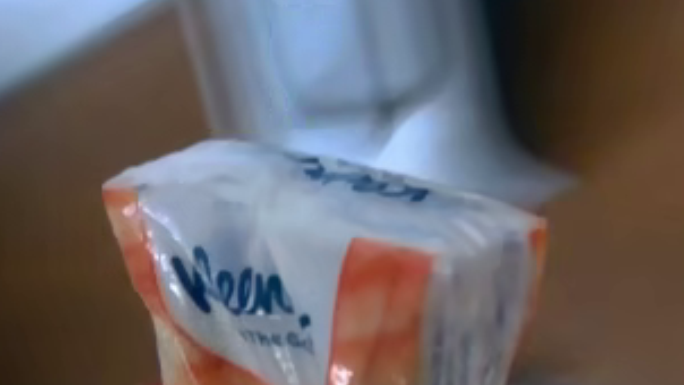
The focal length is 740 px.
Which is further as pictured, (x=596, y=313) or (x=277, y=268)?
(x=596, y=313)

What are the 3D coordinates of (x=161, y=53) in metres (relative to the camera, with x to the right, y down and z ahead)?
(-0.100, -0.077, 0.424)

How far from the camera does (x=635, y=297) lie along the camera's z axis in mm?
220

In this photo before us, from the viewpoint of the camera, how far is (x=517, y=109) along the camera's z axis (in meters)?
0.25

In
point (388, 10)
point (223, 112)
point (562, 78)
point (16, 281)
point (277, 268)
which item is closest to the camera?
point (277, 268)

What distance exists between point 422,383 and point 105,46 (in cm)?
44.5

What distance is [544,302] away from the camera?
0.797ft

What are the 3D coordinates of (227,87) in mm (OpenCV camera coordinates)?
(-56, -52, 377)

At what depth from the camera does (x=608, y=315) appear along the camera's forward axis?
22.6cm

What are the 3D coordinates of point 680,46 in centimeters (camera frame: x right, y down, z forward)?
(9.9, -4.2, 21.1)

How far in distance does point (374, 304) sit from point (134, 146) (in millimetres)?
401

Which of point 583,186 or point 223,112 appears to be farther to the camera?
point 223,112

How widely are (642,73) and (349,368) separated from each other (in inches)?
7.19

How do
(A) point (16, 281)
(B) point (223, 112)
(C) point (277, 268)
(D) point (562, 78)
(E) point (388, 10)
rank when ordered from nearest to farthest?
(C) point (277, 268) < (E) point (388, 10) < (D) point (562, 78) < (B) point (223, 112) < (A) point (16, 281)

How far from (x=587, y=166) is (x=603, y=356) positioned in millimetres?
61

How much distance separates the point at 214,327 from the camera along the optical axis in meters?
0.09

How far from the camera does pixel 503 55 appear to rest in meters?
0.26

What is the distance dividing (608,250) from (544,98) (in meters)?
0.06

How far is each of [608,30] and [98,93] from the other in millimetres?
347

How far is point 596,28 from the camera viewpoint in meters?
0.23

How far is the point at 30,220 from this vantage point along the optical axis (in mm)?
566

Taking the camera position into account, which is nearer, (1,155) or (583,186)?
(583,186)

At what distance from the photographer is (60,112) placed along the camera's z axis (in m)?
0.53
